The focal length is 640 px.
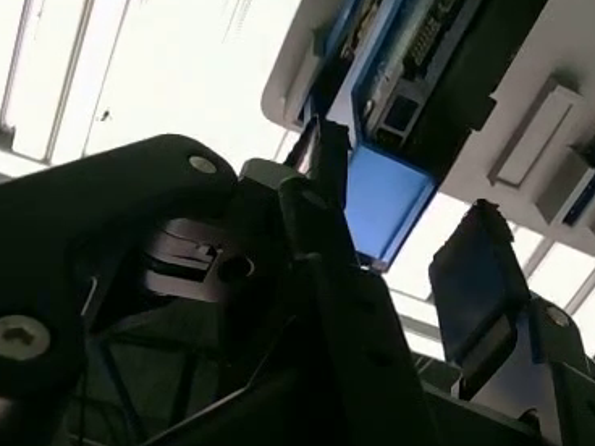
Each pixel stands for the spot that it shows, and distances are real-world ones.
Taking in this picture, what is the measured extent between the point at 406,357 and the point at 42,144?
285 millimetres

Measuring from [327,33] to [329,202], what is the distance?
0.625 ft

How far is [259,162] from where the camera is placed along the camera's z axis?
130 millimetres

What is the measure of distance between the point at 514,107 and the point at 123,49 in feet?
0.60

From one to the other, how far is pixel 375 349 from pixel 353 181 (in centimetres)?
7.3

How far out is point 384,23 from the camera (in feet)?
0.57

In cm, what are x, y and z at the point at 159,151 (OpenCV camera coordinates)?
(-2.2, -1.2, 10.6)

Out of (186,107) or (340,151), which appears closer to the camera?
(340,151)

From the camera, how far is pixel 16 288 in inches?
2.84

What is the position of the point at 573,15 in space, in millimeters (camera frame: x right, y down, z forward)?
(124, -93, 278)

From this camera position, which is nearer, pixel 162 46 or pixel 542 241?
pixel 162 46

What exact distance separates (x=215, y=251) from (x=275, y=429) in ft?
0.12

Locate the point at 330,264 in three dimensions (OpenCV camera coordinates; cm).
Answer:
(0.5, 0.6, 9.6)

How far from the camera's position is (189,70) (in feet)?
1.00

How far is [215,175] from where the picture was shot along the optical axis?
0.11 m

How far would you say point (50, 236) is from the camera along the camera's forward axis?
0.08 metres

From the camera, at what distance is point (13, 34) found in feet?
0.99

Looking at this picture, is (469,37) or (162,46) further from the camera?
(162,46)

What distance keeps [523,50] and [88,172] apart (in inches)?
9.62

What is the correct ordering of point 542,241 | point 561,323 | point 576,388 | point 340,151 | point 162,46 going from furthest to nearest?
point 542,241
point 162,46
point 340,151
point 561,323
point 576,388

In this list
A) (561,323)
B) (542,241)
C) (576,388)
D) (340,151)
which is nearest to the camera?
(576,388)

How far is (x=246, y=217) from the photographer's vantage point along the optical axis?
0.11 meters

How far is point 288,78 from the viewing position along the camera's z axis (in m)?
0.30
